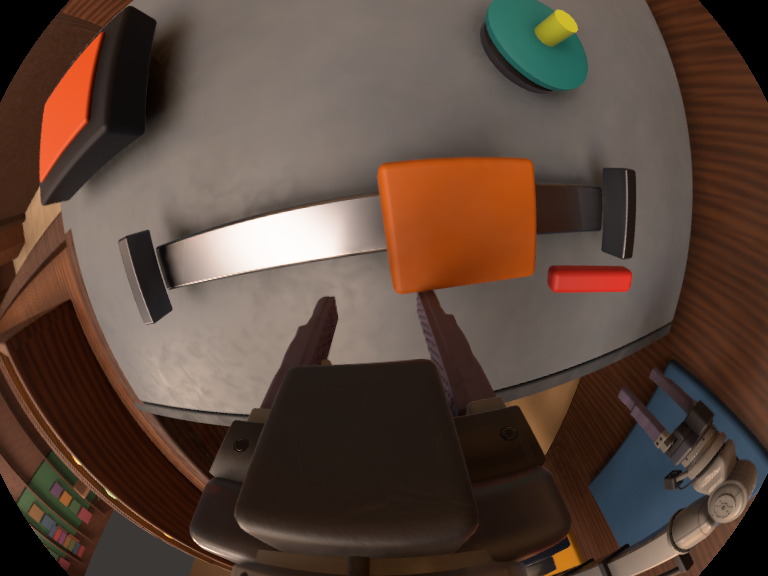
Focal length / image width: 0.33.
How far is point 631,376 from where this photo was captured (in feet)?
1.44

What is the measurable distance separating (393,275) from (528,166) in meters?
0.11

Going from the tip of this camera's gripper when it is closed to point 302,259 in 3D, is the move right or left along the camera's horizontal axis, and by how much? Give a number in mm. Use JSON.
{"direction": "left", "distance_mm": 63}

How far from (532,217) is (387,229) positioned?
0.307 feet

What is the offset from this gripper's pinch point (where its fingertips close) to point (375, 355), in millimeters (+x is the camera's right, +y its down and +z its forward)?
(-4, 63, 107)

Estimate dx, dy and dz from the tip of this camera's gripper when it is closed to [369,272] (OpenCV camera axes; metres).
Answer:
(-0.009, -0.025, 0.074)

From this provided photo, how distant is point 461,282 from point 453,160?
7.4 centimetres

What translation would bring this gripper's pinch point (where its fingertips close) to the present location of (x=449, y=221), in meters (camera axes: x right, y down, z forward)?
(0.043, -0.049, -0.027)

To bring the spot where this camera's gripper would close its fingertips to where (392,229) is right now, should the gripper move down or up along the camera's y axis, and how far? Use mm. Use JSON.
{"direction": "up", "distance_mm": 44}

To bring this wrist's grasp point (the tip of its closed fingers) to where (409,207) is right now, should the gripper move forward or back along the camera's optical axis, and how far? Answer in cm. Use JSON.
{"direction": "back", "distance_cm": 3.0}

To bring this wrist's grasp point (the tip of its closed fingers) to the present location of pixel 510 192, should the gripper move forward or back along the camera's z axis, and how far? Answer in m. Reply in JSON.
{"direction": "back", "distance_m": 0.033}

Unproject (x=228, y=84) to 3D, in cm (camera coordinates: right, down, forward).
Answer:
(-15.5, -20.3, 16.5)

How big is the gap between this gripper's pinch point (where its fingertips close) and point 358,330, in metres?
0.10

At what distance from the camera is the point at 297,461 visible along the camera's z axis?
28 millimetres

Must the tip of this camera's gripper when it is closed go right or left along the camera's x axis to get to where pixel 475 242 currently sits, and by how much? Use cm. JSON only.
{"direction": "right", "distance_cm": 6.0}

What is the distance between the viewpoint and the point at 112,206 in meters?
0.19

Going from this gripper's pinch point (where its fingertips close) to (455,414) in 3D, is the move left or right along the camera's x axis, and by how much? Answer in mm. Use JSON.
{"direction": "right", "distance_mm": 29}

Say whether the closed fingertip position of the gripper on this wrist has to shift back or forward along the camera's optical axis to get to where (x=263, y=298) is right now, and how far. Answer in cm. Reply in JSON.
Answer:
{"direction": "forward", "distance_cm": 7.9}

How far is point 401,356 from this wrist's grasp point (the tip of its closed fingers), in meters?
0.13

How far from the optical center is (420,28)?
15.6cm
